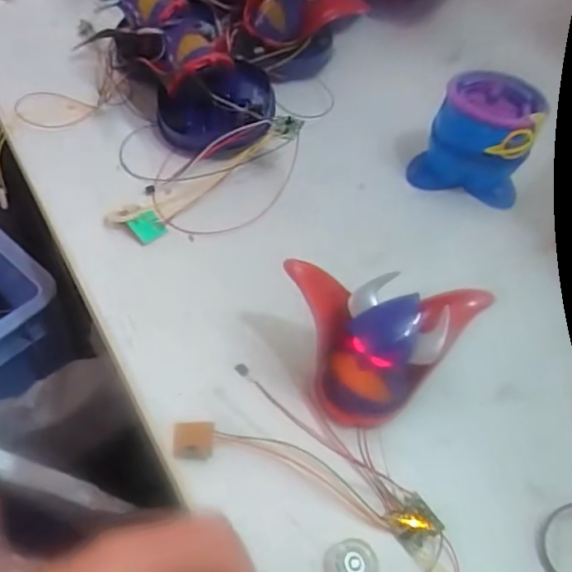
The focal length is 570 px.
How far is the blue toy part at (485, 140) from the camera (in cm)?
49.5
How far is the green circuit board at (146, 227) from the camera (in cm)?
45.0
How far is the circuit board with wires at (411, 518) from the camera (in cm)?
32.9
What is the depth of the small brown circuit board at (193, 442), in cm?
35.1
